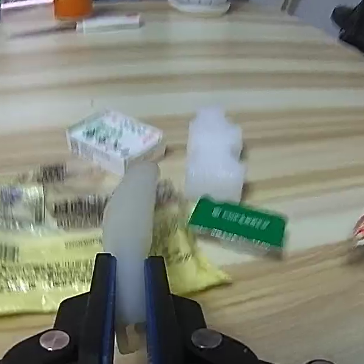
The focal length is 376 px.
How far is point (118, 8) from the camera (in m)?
0.653
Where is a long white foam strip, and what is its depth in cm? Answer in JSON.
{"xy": [132, 211], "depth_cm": 14.7}
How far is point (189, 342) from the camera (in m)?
0.078
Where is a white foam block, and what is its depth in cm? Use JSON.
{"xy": [214, 150], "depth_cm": 22.2}
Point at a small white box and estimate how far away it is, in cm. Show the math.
Pixel: (116, 141)
Edges: (71, 125), (157, 159)
Size in pixels = sqrt((157 - 71)^2 + (159 - 125)^2) = 92 px
Real size: about 6.4 cm
Distance from the camera = focal length * real size / size in pixels = 376 * 6.4 / 92 = 26.2 cm
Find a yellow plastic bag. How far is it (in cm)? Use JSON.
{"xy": [20, 247], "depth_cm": 18.4}
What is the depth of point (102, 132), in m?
0.248
